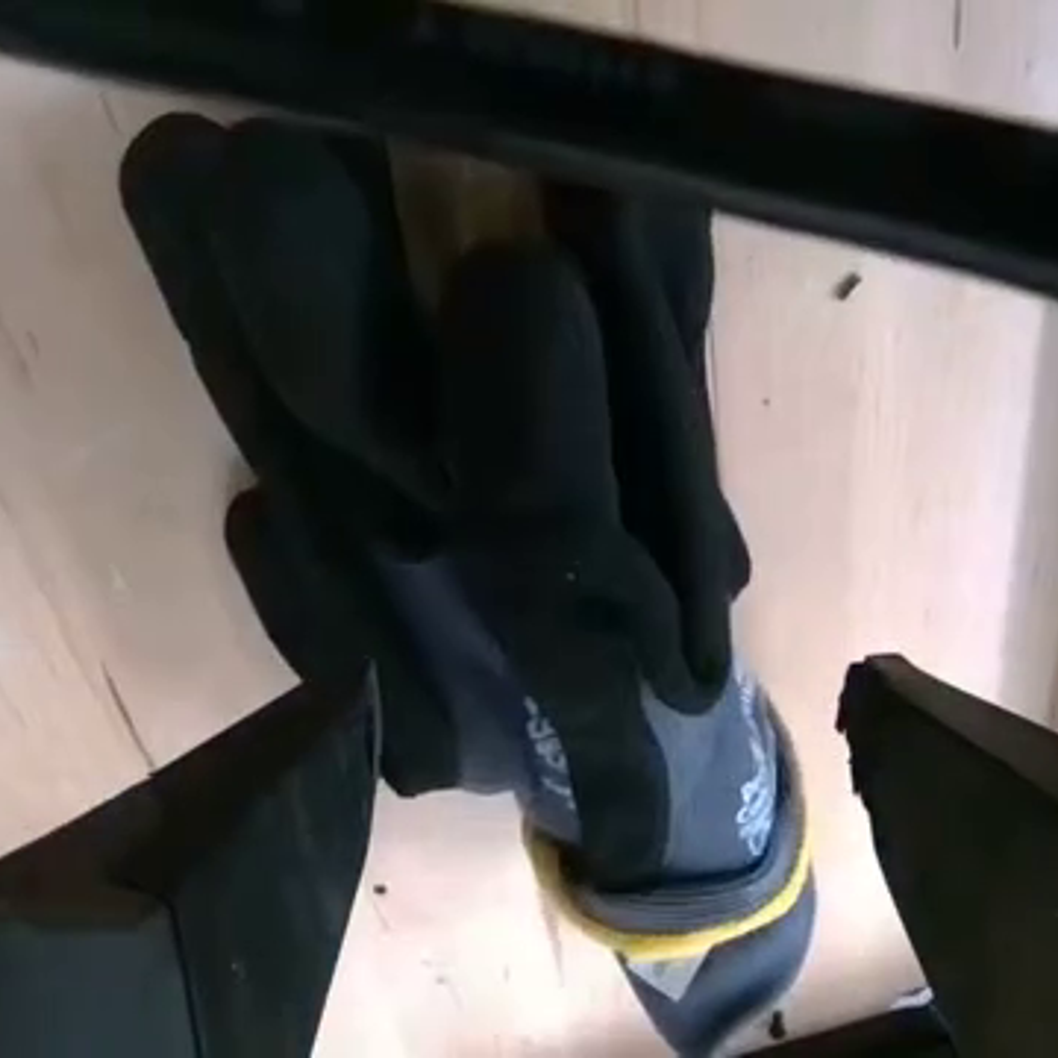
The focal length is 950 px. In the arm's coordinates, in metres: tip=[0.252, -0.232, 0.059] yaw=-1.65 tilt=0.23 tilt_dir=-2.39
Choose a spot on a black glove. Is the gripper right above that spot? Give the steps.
Black glove: at (515, 559)
Spot straight below the gripper: (592, 616)
Offset right in the image: about -0.010 m
Offset up in the image: about 0.007 m
Image right, in the arm's axes = (cos(yaw), sin(yaw)) = (cos(-1.65), sin(-1.65)) = (-0.079, -0.997)
Image up, in the arm's axes = (-sin(yaw), cos(yaw)) = (0.997, -0.079)
Move = offset right * image right + offset up * image up = -0.010 * (-0.079, -0.997) + 0.007 * (0.997, -0.079) = (0.008, 0.009) m
Target = tip + move = (0.252, -0.232) + (0.008, 0.009) = (0.260, -0.223) m
Distance to move = sqrt(0.008^2 + 0.009^2) = 0.012 m
Lined up (within 0.02 m)? 0.012 < 0.02, so yes
